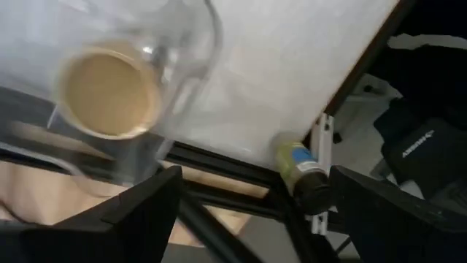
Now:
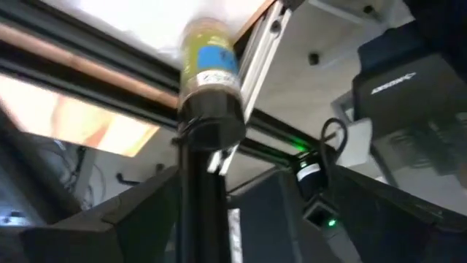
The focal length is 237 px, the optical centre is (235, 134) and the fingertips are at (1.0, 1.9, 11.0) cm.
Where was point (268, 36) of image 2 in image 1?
[325, 133]
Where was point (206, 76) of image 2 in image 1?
[303, 165]
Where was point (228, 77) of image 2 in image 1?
[315, 163]
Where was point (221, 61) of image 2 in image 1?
[306, 155]
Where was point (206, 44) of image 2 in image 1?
[293, 148]
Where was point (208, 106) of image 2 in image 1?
[313, 182]
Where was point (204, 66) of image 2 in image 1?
[299, 160]
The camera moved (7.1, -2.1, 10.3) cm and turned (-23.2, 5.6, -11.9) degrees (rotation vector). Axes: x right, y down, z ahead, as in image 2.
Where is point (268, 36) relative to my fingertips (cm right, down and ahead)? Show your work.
In image 1: (325, 133)
Lens distortion: small
Without the rotation = (325, 133) rotated by (23.2, -5.6, 11.9) degrees = (313, 52)
Disparity in x = 313 - 268 = 45 px
Pixels from centre = 313 - 235 = 78 px
Depth = (focal length * move right - pixels from centre * move ahead) / disparity = (237 * 7.1 - 78 * 10.3) / 45 = (1682.7 - 803.4) / 45 = 879.3 / 45 = 19.5 cm
Right of the camera = (x - centre x) * depth / focal length = (268 - 235) * 19.5 / 237 = 2.7 cm
Down from the camera = (y - centre y) * depth / focal length = (36 - 134) * 19.5 / 237 = -8.1 cm
From the fingertips = (right, down, depth) - fingertips = (2.7, -8.1, 19.5) - (1.0, 1.9, 11.0) = (1.7, -10.0, 8.5) cm
If I closed now, would that point be between the fingertips? no
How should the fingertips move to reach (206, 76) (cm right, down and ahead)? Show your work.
In image 1: (303, 165)
Lens distortion: small
Without the rotation = (303, 165) rotated by (23.2, -5.6, 11.9) degrees = (282, 79)
Disparity in x = 282 - 206 = 76 px
Pixels from centre = 282 - 235 = 47 px
Depth = (focal length * move right - pixels from centre * move ahead) / disparity = (237 * 7.1 - 47 * 10.3) / 76 = (1682.7 - 484.1) / 76 = 1198.6 / 76 = 15.8 cm
Right of the camera = (x - centre x) * depth / focal length = (206 - 235) * 15.8 / 237 = -1.9 cm
Down from the camera = (y - centre y) * depth / focal length = (76 - 134) * 15.8 / 237 = -3.9 cm
From the fingertips = (right, down, depth) - fingertips = (-1.9, -3.9, 15.8) - (1.0, 1.9, 11.0) = (-2.9, -5.8, 4.8) cm
If I closed now, would that point be between the fingertips? no
